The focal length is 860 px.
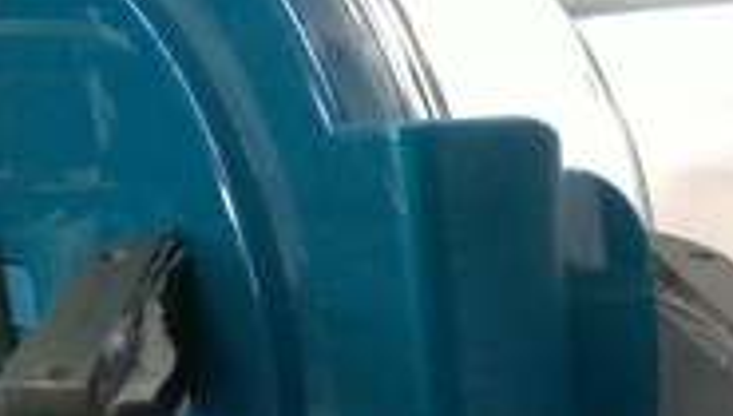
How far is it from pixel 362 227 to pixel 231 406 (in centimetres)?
3.3

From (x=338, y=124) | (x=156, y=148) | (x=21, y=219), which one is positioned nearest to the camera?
(x=338, y=124)

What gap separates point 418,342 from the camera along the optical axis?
0.066m

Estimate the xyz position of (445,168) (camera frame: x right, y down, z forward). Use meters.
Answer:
(0.006, -0.003, 0.065)

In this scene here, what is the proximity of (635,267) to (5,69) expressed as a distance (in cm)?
12.7

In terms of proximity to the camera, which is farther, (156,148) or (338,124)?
(156,148)

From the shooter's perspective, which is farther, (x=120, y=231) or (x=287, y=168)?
(x=120, y=231)

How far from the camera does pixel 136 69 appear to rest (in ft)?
0.323

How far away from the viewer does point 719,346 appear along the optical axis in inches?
3.09

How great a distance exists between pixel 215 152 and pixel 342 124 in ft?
0.062

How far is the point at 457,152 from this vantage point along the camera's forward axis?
66 mm

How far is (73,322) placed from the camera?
7.6cm

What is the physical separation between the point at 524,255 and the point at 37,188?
0.380 feet

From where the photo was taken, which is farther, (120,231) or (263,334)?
(120,231)

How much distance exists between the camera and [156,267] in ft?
0.292

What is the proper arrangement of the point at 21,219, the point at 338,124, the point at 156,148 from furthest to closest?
the point at 21,219 → the point at 156,148 → the point at 338,124

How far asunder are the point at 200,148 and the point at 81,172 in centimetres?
5.2

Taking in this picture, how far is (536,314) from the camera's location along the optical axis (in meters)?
0.070

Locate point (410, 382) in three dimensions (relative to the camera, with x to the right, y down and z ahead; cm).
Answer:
(0.3, 1.4, 6.8)

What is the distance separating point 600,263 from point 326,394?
0.093ft

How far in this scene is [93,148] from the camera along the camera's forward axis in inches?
4.87

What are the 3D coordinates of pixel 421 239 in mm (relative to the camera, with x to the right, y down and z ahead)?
(4, 2, 65)

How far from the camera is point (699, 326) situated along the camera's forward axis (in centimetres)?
8.2
